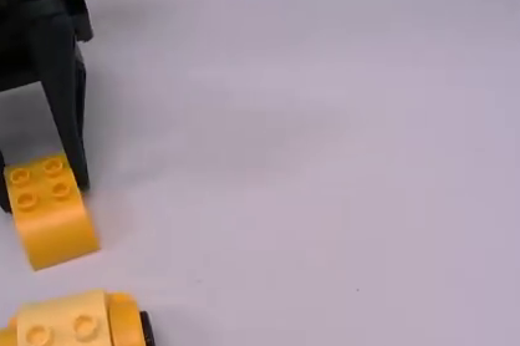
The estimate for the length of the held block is 2.1 inches.
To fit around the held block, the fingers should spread 1.2 inches.
